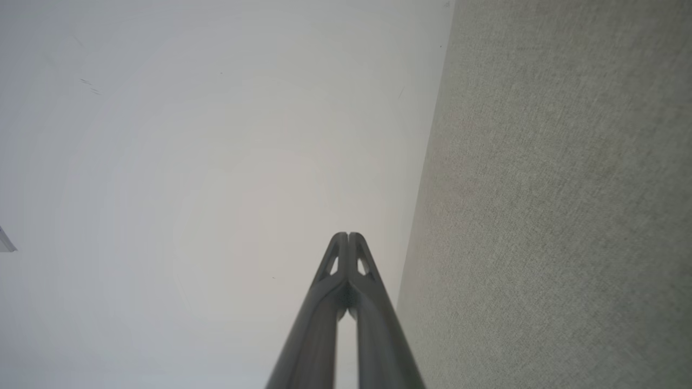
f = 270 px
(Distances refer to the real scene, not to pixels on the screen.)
From the point at (196, 42) to the point at (259, 15) it is 11.4 cm.
In this image, the depth of the point at (164, 188) is roughly 51.8 cm.
Between the point at (581, 96) and the point at (259, 15), the greater distance from the camera belongs to the point at (259, 15).
The camera sees the point at (594, 257) at a depth of 13.0 cm.
The scene depth at the point at (196, 42) is 43.6 cm.
